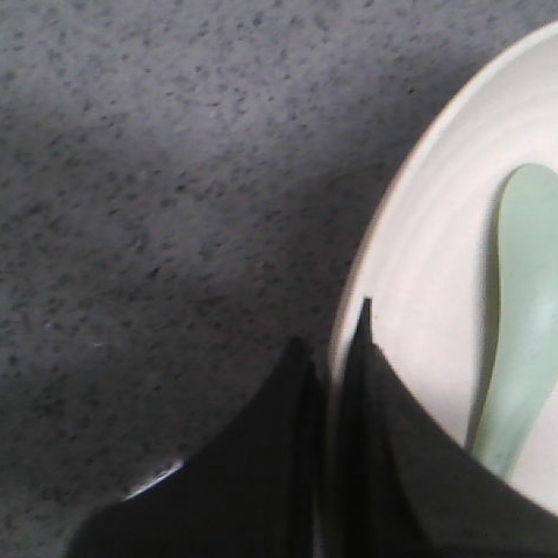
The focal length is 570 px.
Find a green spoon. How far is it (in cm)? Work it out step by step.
Position in the image: (545, 235)
Edges: (527, 434), (556, 174)
Size in the image = √((556 - 527)² + (434 - 174)²) = 262 px
True size ≈ 8.2 cm
Distance from the camera = focal length · true size / size in the image = 570 · 8.2 / 262 = 17.8 cm
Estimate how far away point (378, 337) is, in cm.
14.5
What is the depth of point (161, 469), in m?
0.167
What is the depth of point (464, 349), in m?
0.167
